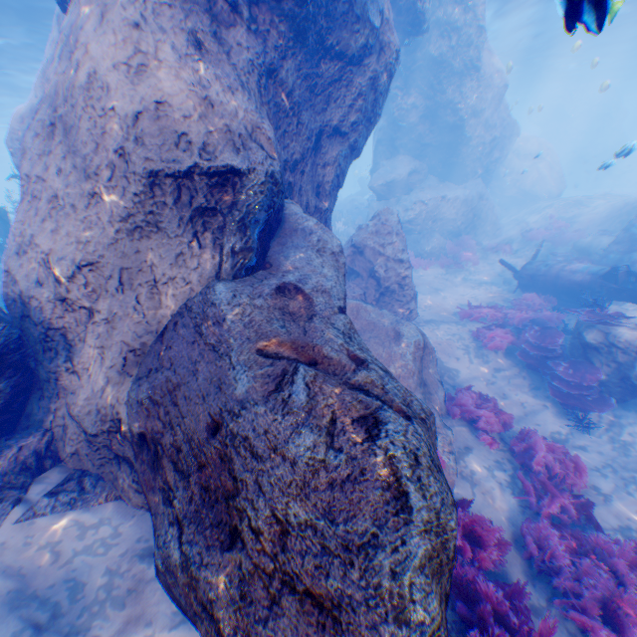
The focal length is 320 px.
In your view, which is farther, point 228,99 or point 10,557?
point 228,99

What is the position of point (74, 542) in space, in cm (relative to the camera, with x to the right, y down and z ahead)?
(-287, 264, 375)

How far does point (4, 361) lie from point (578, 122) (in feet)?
200

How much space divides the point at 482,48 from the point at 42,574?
74.7 feet

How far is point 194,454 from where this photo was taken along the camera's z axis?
3.04 meters

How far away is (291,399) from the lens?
285 cm

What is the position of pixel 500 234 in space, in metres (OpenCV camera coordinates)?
(12.12, -5.61, 21.25)

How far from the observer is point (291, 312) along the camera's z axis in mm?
4387

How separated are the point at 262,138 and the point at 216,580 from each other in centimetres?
526

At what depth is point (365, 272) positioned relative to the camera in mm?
11141

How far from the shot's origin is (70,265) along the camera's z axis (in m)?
4.16

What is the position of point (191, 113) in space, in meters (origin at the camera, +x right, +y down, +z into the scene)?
(-1.69, -2.73, 4.25)

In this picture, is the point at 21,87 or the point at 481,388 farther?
the point at 21,87

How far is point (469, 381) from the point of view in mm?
9562

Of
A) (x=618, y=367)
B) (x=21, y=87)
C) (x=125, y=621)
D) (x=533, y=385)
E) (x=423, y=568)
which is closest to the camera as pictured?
(x=423, y=568)

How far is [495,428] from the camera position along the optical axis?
24.8 ft

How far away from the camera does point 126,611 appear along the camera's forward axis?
334 cm

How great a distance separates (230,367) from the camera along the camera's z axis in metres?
3.31

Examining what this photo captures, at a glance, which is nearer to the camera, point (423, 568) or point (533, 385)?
point (423, 568)

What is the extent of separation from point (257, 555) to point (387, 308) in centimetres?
937

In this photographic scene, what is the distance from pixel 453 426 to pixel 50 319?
789 cm

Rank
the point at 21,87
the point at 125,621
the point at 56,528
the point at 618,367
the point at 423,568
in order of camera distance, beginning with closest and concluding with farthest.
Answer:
the point at 423,568 < the point at 125,621 < the point at 56,528 < the point at 618,367 < the point at 21,87

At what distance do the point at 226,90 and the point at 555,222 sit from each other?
2120 cm
